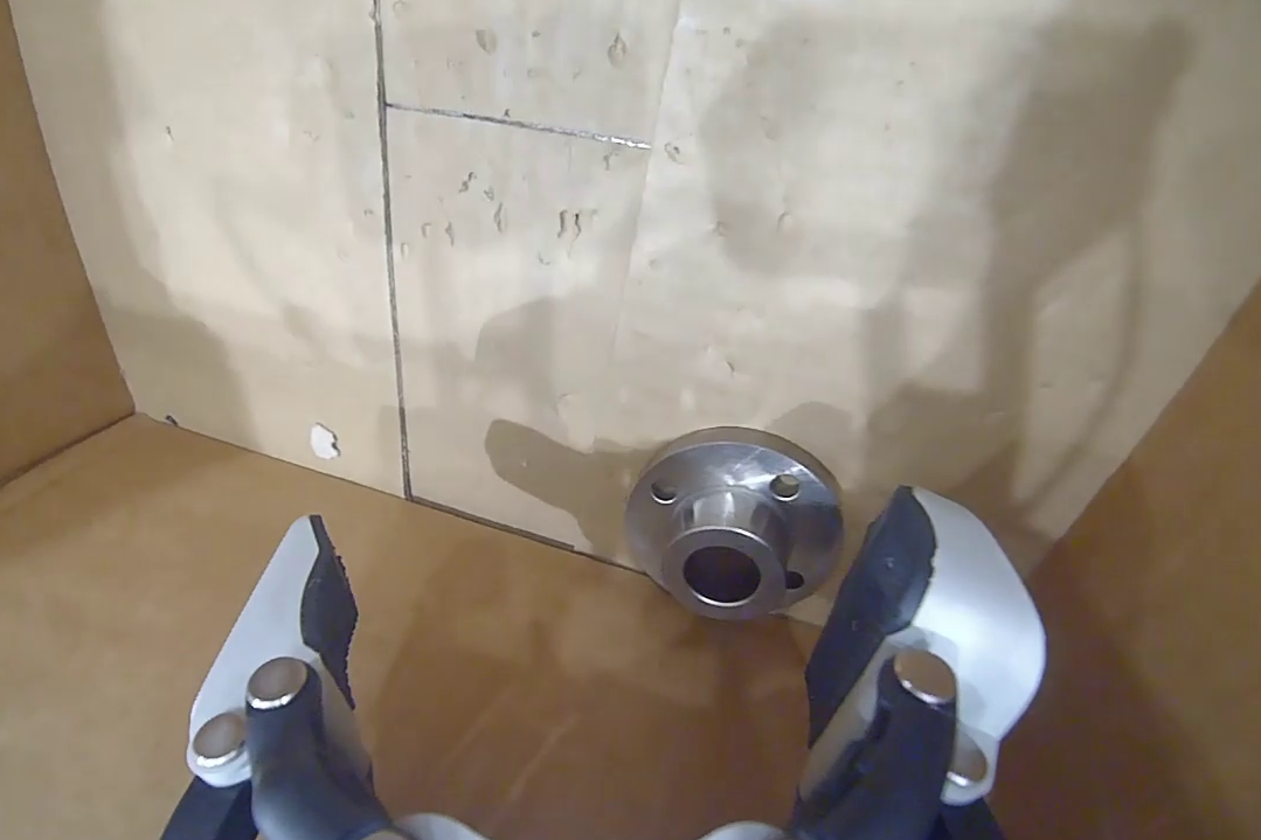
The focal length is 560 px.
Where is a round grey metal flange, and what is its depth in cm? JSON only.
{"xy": [736, 534], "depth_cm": 14.6}
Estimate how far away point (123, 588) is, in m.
0.149
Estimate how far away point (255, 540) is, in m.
0.171
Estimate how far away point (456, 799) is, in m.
0.128
